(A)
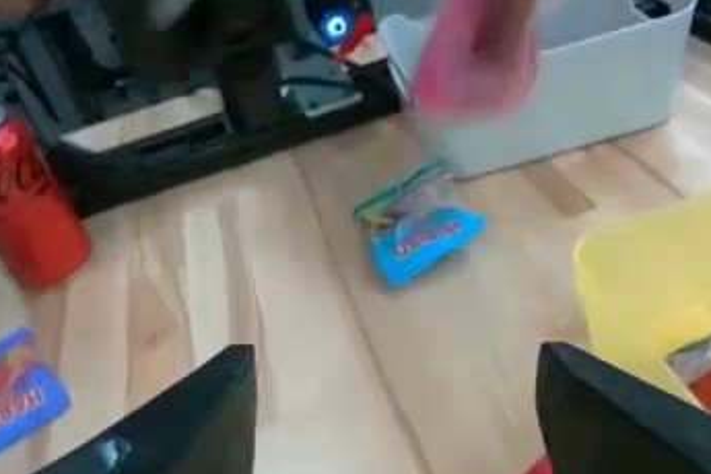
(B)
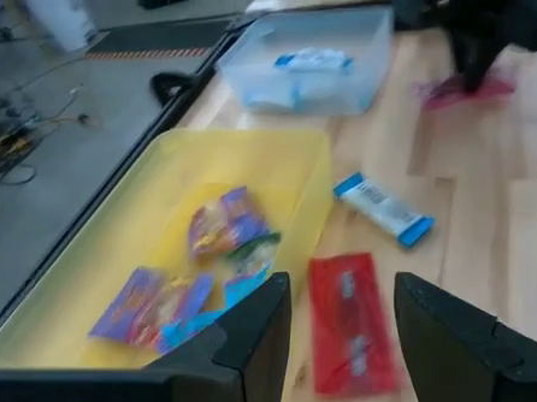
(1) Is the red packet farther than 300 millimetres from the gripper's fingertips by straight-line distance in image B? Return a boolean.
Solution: false
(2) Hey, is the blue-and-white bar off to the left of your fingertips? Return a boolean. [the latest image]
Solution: false
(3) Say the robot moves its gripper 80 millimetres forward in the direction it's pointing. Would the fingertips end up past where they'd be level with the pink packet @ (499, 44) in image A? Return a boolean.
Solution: false
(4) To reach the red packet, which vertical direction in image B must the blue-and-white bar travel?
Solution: down
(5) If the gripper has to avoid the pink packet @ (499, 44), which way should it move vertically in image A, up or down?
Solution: down
